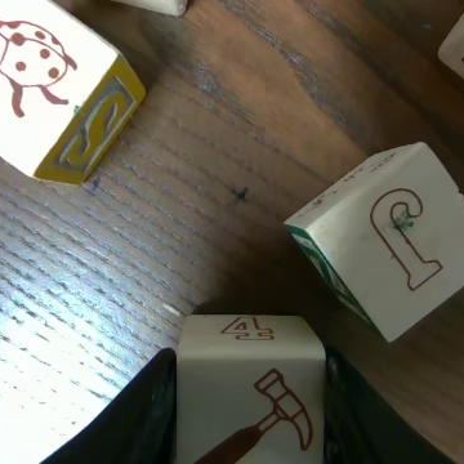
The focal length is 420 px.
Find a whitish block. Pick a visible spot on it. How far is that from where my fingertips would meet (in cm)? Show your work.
Where the fingertips would meet: at (240, 383), depth ≈ 9.5 cm
Whitish block: at (249, 356), depth ≈ 8.3 cm
Ahead = object depth - fingertip depth = 8.3 - 9.5 = -1.2 cm
Right of the fingertips ≈ 0.2 cm
Down from the fingertips ≈ -1.0 cm
Straight-line distance = √(ahead² + right² + down²) = √((-1.2)² + 0.2² + (-1.0)²) = 1.6 cm
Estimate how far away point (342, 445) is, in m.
0.07
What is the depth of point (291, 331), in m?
0.10
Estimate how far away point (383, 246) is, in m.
0.08
